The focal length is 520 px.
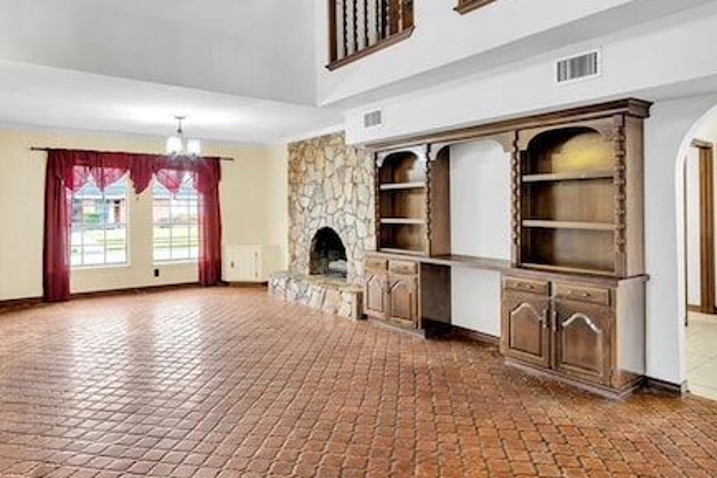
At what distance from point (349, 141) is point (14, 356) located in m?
4.14

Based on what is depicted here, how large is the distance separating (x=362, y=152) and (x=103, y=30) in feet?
10.7

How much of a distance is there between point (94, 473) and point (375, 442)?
1.55 metres

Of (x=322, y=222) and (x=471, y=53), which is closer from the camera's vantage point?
(x=471, y=53)

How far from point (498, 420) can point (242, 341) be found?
3.11m

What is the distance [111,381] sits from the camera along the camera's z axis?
454 centimetres

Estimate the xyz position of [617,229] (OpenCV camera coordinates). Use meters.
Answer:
(1.99, -0.08, 3.82)

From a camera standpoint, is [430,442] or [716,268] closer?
[430,442]

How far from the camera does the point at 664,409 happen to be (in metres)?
3.53

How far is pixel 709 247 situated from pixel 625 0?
4.68 metres

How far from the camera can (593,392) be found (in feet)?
12.8

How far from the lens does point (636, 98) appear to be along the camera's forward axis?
3.57 metres

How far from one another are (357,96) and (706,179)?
4.53m

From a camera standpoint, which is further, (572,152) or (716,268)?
(716,268)

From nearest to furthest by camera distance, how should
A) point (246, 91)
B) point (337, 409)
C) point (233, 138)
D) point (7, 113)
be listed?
point (337, 409)
point (246, 91)
point (7, 113)
point (233, 138)

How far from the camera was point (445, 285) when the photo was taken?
5921 millimetres

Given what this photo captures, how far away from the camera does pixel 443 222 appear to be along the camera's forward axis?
5773mm

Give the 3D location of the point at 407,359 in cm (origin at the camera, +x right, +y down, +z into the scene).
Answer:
(47, 112, 489)

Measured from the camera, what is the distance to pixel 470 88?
15.2 ft

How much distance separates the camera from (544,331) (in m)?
4.23

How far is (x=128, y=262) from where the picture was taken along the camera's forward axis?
892 centimetres

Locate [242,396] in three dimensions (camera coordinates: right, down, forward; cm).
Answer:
(-87, 118, 408)

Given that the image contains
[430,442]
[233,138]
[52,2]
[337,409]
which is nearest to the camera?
[430,442]
